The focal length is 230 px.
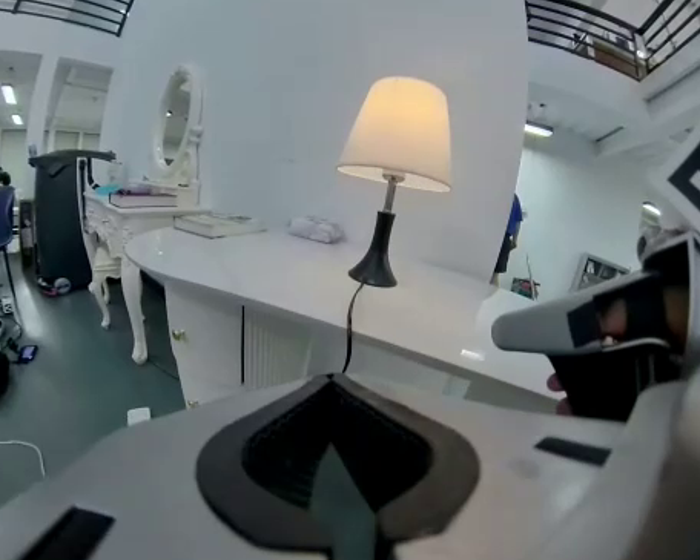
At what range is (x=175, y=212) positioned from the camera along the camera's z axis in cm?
88.2

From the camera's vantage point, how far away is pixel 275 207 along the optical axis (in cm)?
91.1

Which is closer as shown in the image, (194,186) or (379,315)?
(379,315)

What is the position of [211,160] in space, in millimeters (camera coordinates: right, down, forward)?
(-710, -619, 982)

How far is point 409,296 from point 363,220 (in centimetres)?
44.7

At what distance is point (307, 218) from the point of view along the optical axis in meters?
0.760

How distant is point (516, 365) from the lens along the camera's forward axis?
0.869 ft

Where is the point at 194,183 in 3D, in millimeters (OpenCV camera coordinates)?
(-830, -517, 1020)

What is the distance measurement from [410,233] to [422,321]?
48.0 centimetres

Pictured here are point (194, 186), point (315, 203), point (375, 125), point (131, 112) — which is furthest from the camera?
point (131, 112)

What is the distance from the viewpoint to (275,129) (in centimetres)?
82.0

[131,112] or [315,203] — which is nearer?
[315,203]

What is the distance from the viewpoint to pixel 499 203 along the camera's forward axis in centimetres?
64.1

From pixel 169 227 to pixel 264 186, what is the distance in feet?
1.515

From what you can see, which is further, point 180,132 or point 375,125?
point 180,132

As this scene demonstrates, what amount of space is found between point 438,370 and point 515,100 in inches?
32.46

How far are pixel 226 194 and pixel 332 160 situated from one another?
1.912 ft

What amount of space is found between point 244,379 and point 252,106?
1089 millimetres

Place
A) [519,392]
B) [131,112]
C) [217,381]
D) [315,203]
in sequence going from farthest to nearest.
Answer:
[131,112] → [315,203] → [217,381] → [519,392]

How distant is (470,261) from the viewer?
71.3cm

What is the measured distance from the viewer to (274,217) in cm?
92.3

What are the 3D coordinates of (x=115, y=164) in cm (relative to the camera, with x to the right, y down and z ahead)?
(-159.8, -78.1, 102.0)

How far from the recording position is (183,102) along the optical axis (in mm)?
972
